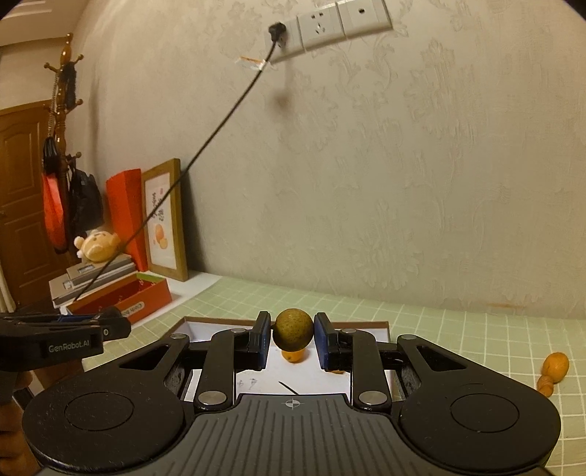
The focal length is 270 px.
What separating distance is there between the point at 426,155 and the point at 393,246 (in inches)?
6.67

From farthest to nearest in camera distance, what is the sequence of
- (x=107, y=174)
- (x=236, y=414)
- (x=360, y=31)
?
(x=107, y=174) > (x=360, y=31) > (x=236, y=414)

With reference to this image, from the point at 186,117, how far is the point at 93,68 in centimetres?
124.2

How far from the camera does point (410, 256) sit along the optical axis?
1.454ft

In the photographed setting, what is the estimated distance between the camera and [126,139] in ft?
2.937

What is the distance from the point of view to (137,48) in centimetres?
71.0

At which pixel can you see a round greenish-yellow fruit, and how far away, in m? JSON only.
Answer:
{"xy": [293, 328], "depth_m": 0.121}

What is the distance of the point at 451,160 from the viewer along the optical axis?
35.3 cm

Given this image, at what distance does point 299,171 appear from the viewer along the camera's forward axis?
0.516 m

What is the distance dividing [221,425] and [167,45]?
0.971 m

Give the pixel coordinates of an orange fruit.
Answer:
(293, 355)

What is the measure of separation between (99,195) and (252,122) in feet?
3.467

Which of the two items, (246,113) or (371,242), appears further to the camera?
(246,113)

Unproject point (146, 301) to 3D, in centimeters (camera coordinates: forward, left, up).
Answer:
(54.2, 32.6, -10.9)

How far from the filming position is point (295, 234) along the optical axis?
57.0cm

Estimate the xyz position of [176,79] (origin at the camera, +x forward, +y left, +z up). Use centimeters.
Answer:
(62.9, 33.9, 50.7)

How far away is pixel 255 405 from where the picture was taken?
5.5cm

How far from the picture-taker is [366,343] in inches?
3.39

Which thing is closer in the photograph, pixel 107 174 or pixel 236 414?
pixel 236 414
